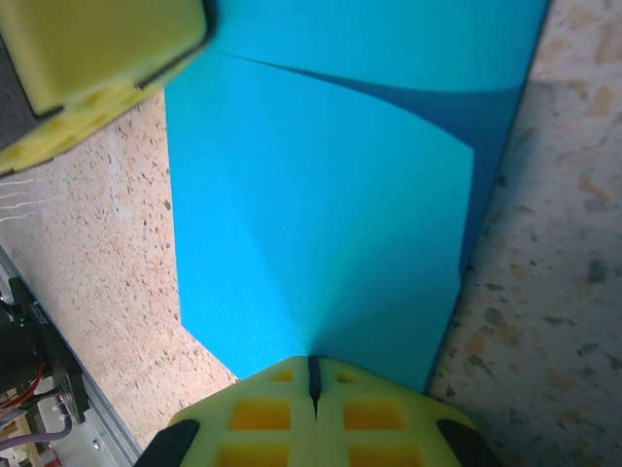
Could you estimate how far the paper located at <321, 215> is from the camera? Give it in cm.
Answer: I'd estimate 7.8 cm.
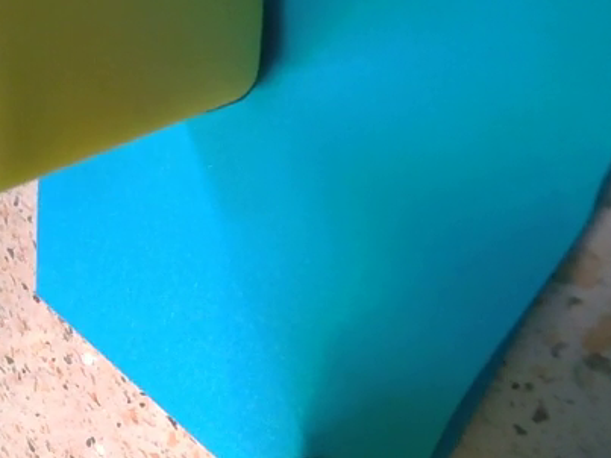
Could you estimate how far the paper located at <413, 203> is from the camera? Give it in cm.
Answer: I'd estimate 6.9 cm.
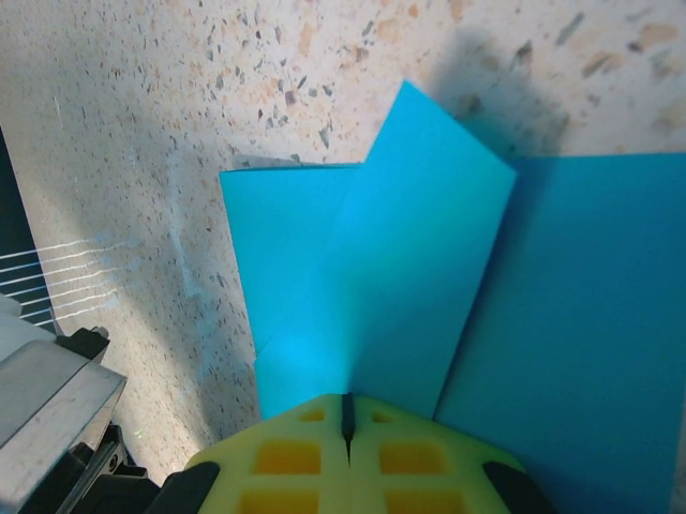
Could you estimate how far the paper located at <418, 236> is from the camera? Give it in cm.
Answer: I'd estimate 6.8 cm.
